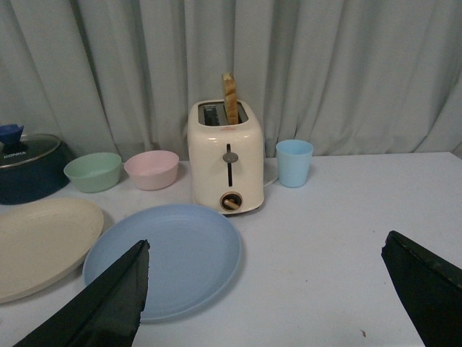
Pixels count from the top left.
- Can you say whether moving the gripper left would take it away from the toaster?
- No
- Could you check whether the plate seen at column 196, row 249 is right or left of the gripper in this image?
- Left
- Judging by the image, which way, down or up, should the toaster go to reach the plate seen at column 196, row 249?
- Down
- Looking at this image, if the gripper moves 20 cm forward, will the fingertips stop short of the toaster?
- Yes
